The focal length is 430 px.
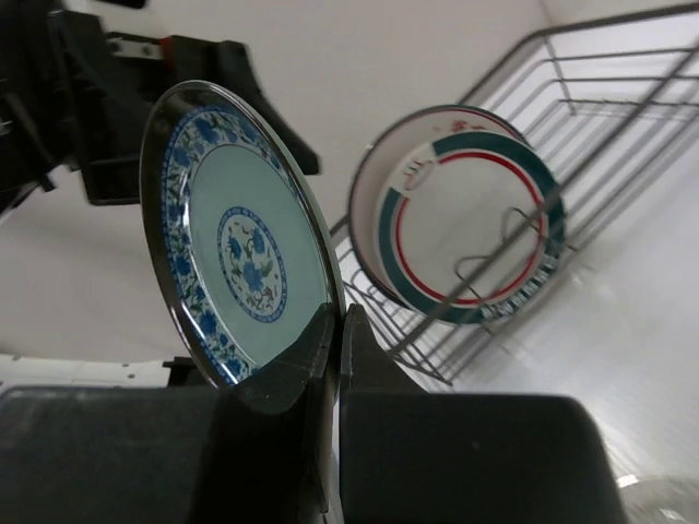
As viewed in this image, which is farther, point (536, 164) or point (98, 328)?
point (98, 328)

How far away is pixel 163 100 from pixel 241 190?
0.160 feet

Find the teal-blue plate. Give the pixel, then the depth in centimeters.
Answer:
(246, 257), 19.0 centimeters

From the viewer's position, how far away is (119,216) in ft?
2.136

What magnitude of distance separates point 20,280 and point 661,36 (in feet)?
3.149

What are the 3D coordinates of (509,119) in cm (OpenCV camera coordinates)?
(23.0, -21.3, 65.1)

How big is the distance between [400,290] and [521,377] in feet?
0.424

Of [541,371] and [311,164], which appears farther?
[541,371]

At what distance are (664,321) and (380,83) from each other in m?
0.547

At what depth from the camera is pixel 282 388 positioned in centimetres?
7.7

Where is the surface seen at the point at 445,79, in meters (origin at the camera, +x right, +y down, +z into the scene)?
(0.149, -0.311, 0.738)

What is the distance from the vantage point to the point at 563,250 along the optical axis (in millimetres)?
397

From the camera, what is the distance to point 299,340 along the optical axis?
107 millimetres

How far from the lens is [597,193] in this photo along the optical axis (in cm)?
44.7

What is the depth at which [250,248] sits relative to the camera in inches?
7.32

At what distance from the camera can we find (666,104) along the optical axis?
1.505 feet

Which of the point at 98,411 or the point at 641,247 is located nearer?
the point at 98,411

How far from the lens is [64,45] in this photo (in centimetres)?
22.2
